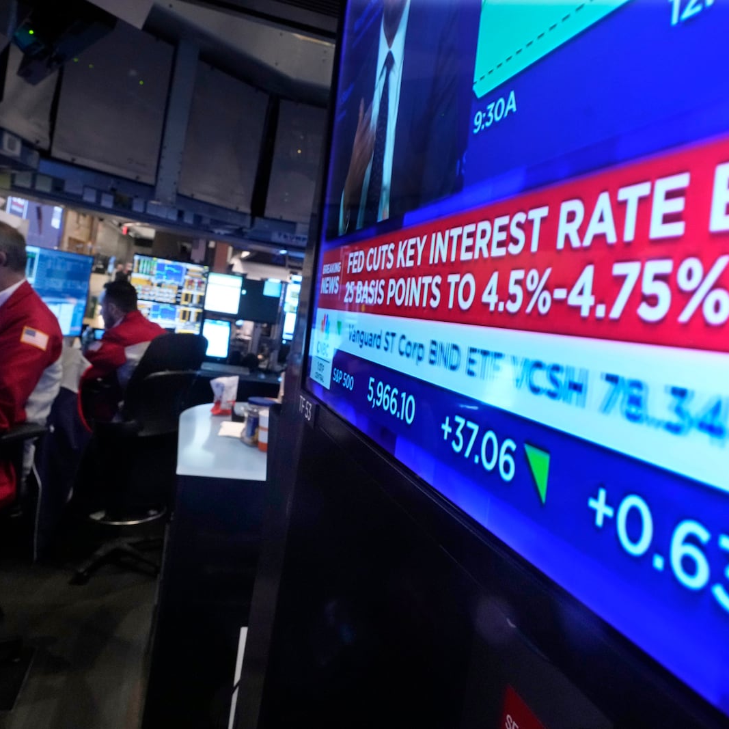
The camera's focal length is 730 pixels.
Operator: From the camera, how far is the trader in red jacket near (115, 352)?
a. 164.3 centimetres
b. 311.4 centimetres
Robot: b
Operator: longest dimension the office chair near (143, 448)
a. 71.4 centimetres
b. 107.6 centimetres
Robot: b
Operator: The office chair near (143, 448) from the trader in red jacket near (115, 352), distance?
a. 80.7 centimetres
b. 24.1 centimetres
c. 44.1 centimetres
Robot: c
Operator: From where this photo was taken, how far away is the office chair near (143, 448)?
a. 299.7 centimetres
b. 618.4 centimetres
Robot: a
